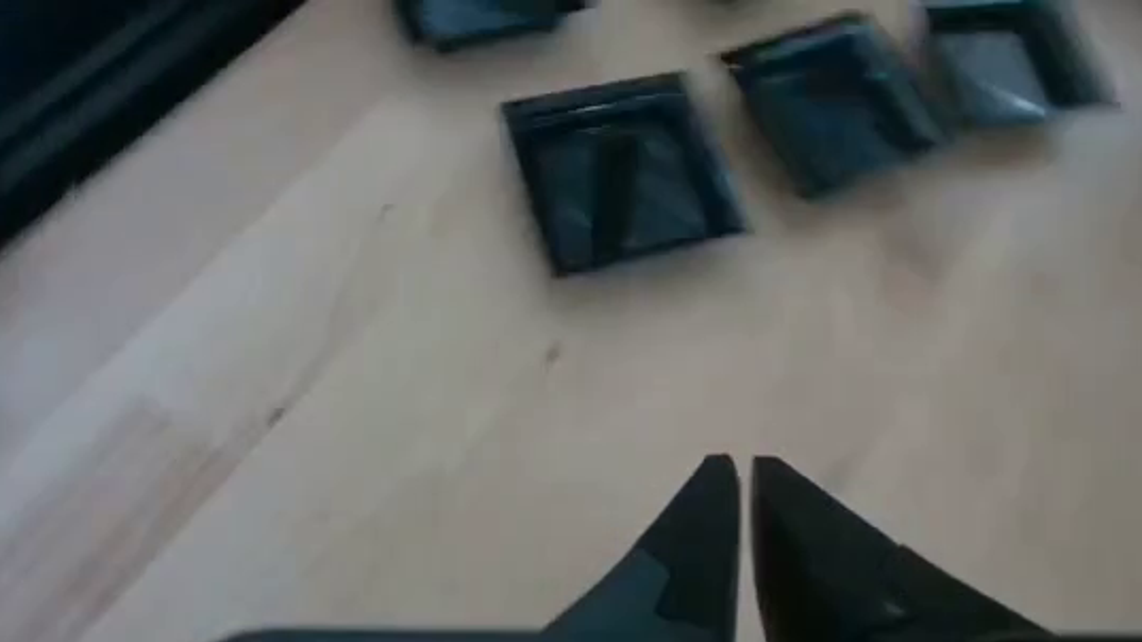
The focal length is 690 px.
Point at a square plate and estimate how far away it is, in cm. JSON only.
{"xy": [619, 162], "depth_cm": 21.2}
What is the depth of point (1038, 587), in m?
0.201
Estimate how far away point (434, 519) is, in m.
0.181
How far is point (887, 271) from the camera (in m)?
0.228
